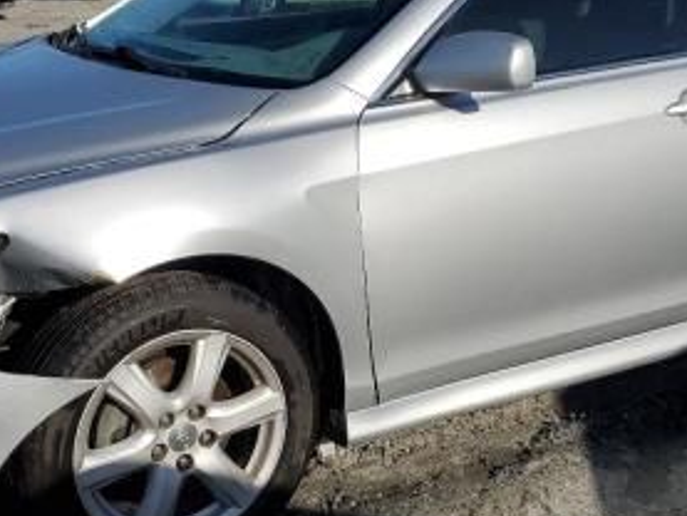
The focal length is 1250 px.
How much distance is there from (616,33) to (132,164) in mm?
1515

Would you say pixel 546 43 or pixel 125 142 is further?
pixel 546 43

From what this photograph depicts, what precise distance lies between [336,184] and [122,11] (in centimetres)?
143

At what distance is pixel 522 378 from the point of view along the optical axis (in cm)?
336

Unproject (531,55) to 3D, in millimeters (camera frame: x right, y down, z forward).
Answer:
(465, -498, 3068)

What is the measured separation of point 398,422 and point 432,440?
646mm

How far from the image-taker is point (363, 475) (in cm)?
356

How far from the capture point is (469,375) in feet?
10.8

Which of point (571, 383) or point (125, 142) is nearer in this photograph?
point (125, 142)

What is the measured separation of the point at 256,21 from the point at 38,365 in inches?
55.6

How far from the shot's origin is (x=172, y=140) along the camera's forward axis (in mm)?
2889

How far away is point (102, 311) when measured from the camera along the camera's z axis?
270 centimetres

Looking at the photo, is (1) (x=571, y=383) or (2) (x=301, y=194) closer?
(2) (x=301, y=194)

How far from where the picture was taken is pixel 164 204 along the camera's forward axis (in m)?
2.75

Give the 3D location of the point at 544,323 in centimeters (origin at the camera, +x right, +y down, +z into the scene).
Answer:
(54, 18, 336)

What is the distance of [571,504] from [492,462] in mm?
339

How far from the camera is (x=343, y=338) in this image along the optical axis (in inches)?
120

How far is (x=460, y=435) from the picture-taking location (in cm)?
381

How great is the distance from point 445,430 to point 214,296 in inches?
50.5

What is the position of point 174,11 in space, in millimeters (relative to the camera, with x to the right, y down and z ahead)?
(-522, -764, 3881)

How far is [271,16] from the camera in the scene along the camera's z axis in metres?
3.65
